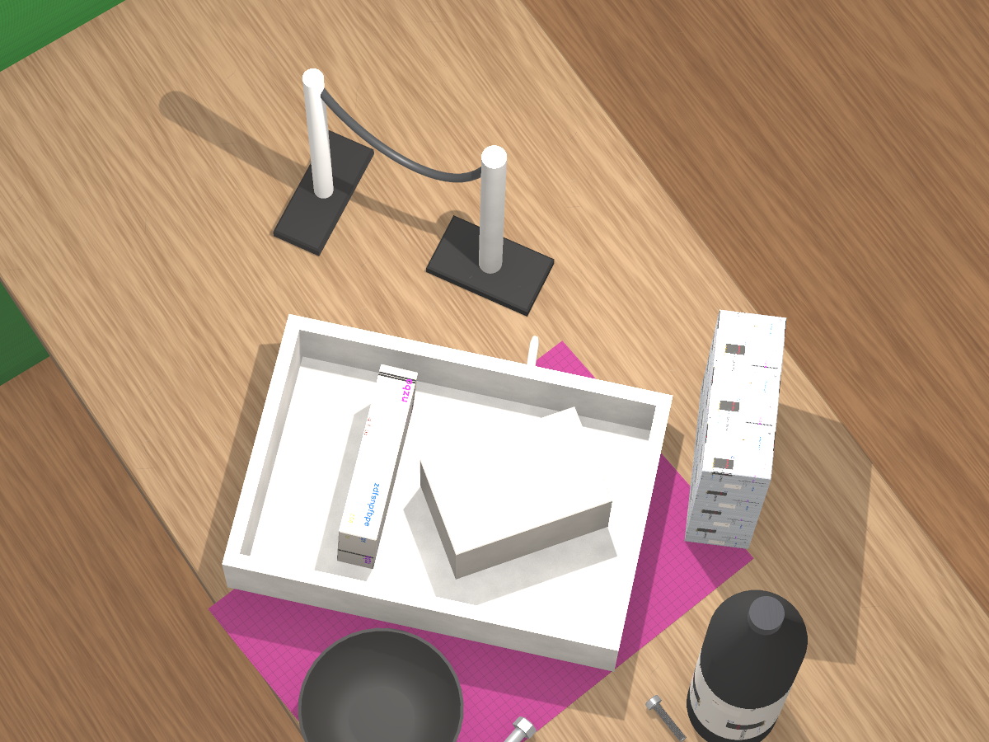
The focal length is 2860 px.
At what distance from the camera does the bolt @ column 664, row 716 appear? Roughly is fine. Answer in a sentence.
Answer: Along the camera's viewing axis, the bolt @ column 664, row 716 is 270 cm out.
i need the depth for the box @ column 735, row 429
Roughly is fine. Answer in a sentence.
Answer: The depth of the box @ column 735, row 429 is 259 cm.
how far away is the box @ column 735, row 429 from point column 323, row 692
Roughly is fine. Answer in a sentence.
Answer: The box @ column 735, row 429 lies at a distance from point column 323, row 692 of about 47 cm.
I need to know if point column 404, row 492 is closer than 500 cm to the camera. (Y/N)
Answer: Y
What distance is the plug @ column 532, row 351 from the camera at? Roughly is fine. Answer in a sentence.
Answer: From the viewpoint of this photo, the plug @ column 532, row 351 is 283 cm away.
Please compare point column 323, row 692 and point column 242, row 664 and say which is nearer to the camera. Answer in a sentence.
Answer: Between point column 323, row 692 and point column 242, row 664, the one more in the foreground is point column 323, row 692.
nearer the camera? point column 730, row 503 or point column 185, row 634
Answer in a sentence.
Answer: Of point column 730, row 503 and point column 185, row 634, the camera is closer to point column 730, row 503.
